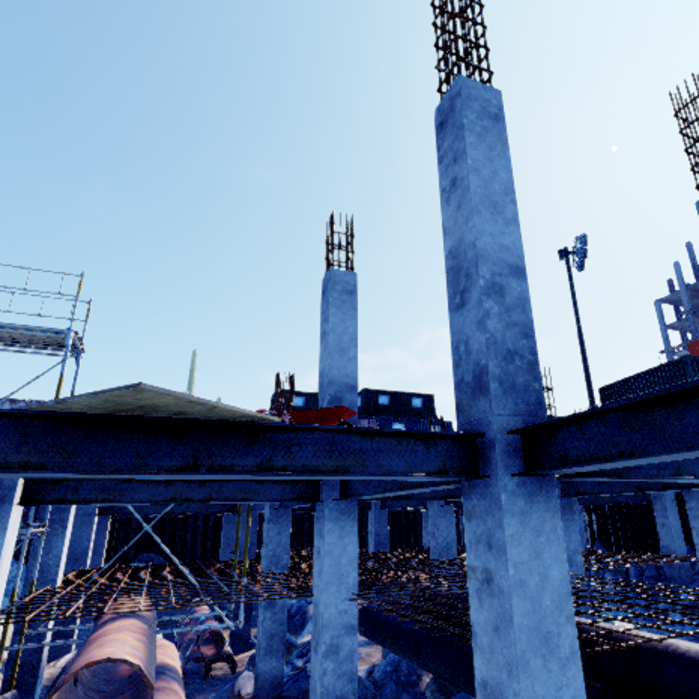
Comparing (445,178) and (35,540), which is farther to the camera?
(35,540)

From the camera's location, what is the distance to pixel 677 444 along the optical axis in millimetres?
2776

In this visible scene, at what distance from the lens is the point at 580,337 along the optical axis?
1043 inches

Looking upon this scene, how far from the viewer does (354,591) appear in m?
8.13

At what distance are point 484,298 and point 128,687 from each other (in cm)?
975

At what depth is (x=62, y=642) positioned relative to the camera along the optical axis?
9320 mm

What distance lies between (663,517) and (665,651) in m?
15.7

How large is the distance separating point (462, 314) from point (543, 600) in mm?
2604

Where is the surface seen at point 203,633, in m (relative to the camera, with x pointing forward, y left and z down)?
(13.83, 3.90, 7.77)

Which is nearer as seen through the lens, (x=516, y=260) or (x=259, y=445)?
(x=259, y=445)

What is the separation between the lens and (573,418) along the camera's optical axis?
3468 millimetres

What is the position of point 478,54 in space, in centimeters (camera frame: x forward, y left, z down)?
(580, -164, -370)

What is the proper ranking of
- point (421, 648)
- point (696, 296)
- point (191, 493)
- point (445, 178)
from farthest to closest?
1. point (696, 296)
2. point (421, 648)
3. point (191, 493)
4. point (445, 178)

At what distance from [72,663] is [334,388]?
540 centimetres

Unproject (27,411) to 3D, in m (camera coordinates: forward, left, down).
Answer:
(3.16, 1.95, 0.37)

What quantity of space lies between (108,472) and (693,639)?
1579 centimetres

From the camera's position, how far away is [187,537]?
25.3m

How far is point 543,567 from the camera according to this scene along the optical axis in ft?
12.6

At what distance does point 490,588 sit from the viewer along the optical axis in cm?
392

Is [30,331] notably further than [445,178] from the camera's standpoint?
Yes

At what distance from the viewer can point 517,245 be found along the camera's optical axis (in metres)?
4.89

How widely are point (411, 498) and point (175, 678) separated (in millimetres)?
5833

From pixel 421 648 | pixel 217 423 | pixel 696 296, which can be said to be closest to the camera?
pixel 217 423
